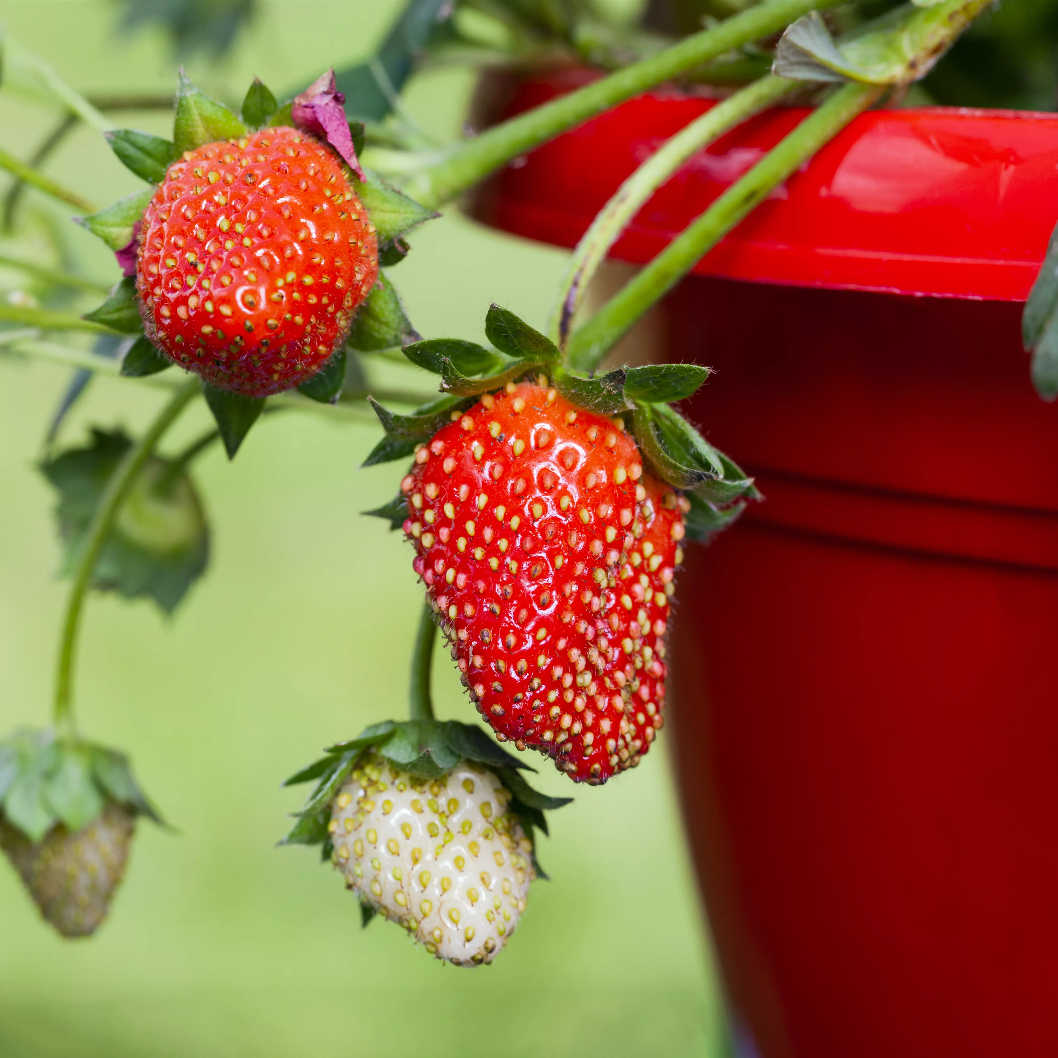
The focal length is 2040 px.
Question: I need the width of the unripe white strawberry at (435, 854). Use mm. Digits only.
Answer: 18

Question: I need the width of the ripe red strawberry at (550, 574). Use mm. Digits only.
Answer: 24

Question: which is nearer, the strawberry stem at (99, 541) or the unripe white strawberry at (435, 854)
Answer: unripe white strawberry

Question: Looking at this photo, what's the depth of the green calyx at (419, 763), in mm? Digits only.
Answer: 210

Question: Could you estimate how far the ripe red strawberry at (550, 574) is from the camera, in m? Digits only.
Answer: 0.19

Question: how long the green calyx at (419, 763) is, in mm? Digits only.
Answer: 30

